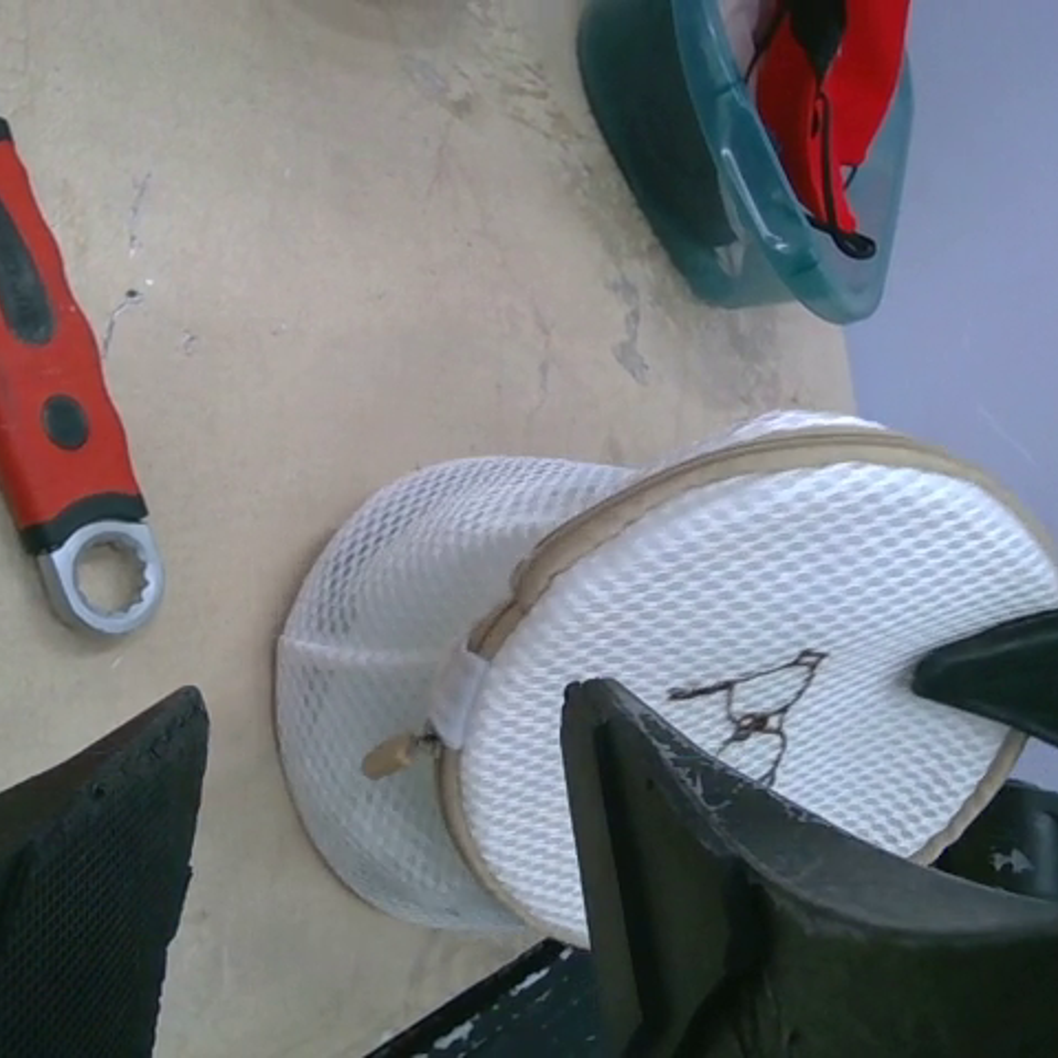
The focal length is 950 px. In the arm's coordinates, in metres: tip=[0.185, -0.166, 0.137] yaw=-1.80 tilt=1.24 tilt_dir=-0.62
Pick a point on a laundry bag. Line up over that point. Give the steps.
Laundry bag: pixel (743, 578)
Going straight down, the gripper lands at: (21, 721)
Gap right in the image ≈ 0.089 m
Gap up in the image ≈ 0.030 m
Image right, in the arm's axes = (cos(yaw), sin(yaw)) = (cos(-1.80), sin(-1.80)) = (-0.227, -0.974)
Image up, in the arm's axes = (-sin(yaw), cos(yaw)) = (0.974, -0.227)
Move = gap right × image right + gap up × image up = 0.089 × (-0.227, -0.974) + 0.030 × (0.974, -0.227) = (0.009, -0.093) m
Target = tip + move = (0.185, -0.166) + (0.009, -0.093) = (0.194, -0.259) m
Length of the move = √(0.009² + (-0.093)²) = 0.093 m
Lined up to begin with (within 0.02 m)? 0.093 ≥ 0.02, so no
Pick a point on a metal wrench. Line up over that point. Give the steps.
Metal wrench: pixel (12, 320)
Going straight down, the gripper lands at: (21, 721)
Gap right in the image ≈ -0.021 m
Gap up in the image ≈ 0.096 m
Image right, in the arm's axes = (cos(yaw), sin(yaw)) = (cos(-1.80), sin(-1.80)) = (-0.227, -0.974)
Image up, in the arm's axes = (-sin(yaw), cos(yaw)) = (0.974, -0.227)
Move = gap right × image right + gap up × image up = -0.021 × (-0.227, -0.974) + 0.096 × (0.974, -0.227) = (0.098, -0.001) m
Target = tip + move = (0.185, -0.166) + (0.098, -0.001) = (0.283, -0.167) m
Length of the move = √(0.098² + (-0.001)²) = 0.098 m
Lined up to begin with (within 0.02 m)? 0.098 ≥ 0.02, so no
